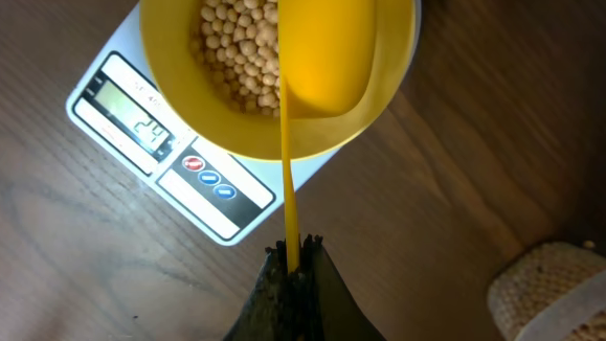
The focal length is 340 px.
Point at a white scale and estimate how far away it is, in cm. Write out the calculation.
Location: (221, 187)
Endpoints: (98, 56), (254, 229)
Size in pixels = sqrt((254 - 98)**2 + (229 - 56)**2) = 233 px
Real size ~ 15.3 cm
Distance from the camera = focal length * real size / size in pixels = 340 * 15.3 / 233 = 22.3 cm
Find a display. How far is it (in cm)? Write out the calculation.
Location: (112, 98)
Endpoints: (100, 89), (160, 142)
Size in pixels = sqrt((160 - 100)**2 + (142 - 89)**2) = 80 px
Real size ~ 5.1 cm
Distance from the camera = focal length * real size / size in pixels = 340 * 5.1 / 80 = 21.7 cm
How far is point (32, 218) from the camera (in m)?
0.261
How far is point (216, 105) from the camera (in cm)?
18.1
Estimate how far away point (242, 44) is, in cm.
18.2
